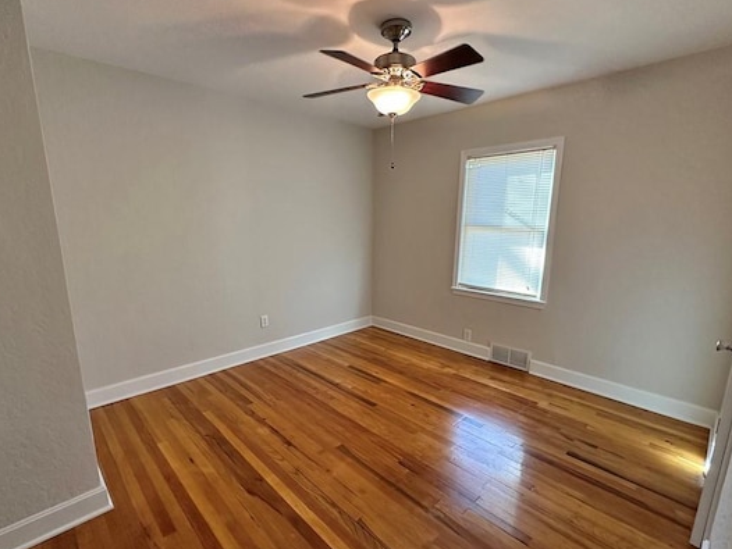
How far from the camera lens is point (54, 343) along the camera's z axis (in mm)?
1510

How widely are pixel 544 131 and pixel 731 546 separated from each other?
2.91 meters

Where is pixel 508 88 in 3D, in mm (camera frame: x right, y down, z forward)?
(1148, -1497, 3017)

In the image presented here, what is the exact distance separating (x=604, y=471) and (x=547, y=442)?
0.33m

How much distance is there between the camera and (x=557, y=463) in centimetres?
209

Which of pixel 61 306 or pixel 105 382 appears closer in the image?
pixel 61 306

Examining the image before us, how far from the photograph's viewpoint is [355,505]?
1.75 metres

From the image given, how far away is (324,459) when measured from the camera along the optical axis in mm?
2097

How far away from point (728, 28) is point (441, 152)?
2.12 metres

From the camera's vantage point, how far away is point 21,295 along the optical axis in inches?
56.2

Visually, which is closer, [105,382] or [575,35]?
[575,35]

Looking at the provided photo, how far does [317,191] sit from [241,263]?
3.79 ft

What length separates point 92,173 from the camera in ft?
8.38

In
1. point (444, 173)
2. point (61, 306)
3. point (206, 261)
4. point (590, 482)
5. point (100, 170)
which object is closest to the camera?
point (61, 306)

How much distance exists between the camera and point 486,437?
7.69 ft

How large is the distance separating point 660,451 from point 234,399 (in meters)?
2.92

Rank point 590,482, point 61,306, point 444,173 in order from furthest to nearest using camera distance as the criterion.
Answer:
point 444,173
point 590,482
point 61,306

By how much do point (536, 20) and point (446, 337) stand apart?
9.30 feet

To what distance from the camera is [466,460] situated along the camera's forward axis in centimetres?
211

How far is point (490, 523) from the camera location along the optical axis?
1.67 m

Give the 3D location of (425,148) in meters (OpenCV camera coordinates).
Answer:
(0.63, -1.34, 3.95)

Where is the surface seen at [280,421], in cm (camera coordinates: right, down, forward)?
(-60, 104, 248)

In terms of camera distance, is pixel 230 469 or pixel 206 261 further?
pixel 206 261
